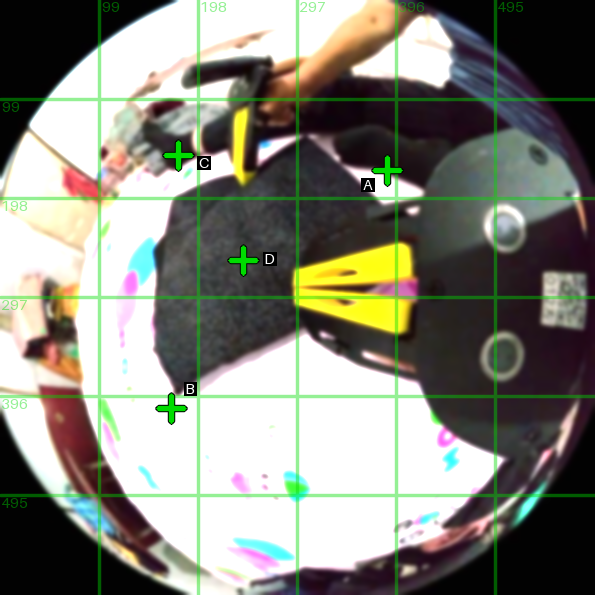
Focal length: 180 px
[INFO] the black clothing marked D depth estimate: 19.6 cm
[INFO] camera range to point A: 24.8 cm
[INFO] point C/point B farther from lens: Point C
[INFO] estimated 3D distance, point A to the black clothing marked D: 30.0 cm
